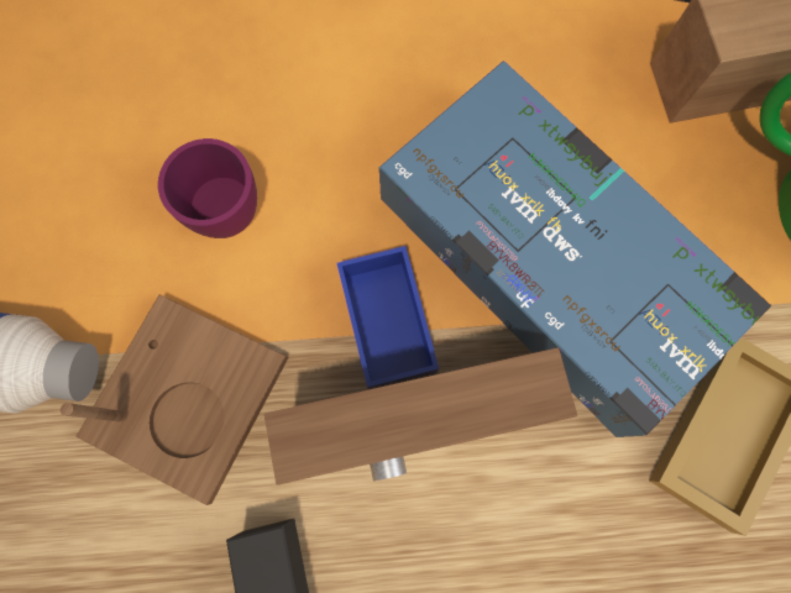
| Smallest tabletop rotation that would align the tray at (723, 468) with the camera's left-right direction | 57° |
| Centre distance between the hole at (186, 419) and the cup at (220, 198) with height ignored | 12.5 cm |
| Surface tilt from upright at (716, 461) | 90° |
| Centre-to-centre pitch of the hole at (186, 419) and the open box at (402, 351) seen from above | 11.9 cm |
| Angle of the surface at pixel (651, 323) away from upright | 90° |
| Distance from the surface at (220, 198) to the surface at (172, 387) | 11.3 cm |
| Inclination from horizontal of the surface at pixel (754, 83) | 90° |
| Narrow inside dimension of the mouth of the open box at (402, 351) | 3.3 cm |
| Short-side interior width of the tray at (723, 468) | 3.5 cm |
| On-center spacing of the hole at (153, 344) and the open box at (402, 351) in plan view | 12.8 cm |
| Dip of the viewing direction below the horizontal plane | 77° |
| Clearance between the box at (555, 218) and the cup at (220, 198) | 6.8 cm |
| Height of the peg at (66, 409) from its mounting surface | 6.0 cm |
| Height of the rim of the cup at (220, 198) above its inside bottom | 3.5 cm |
